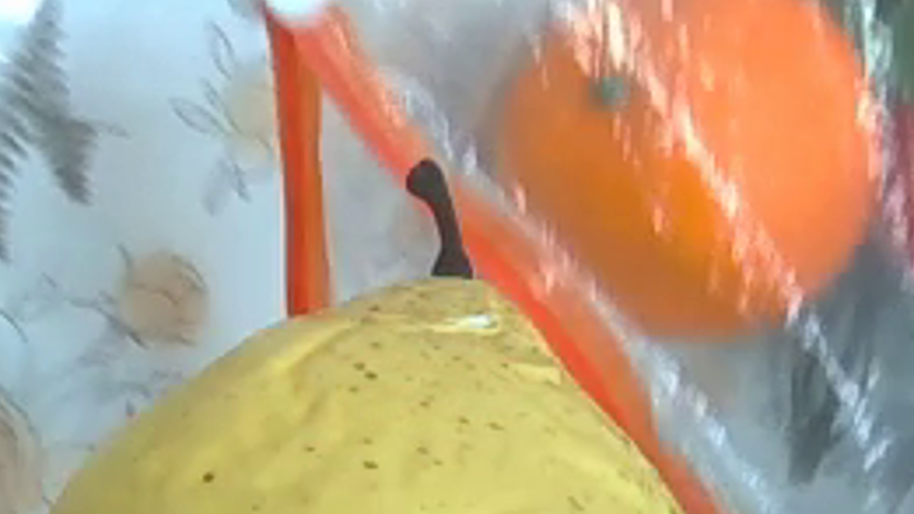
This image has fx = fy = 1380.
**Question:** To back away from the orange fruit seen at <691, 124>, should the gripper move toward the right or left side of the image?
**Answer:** Left.

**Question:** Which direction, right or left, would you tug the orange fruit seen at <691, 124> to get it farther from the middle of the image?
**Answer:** Right.

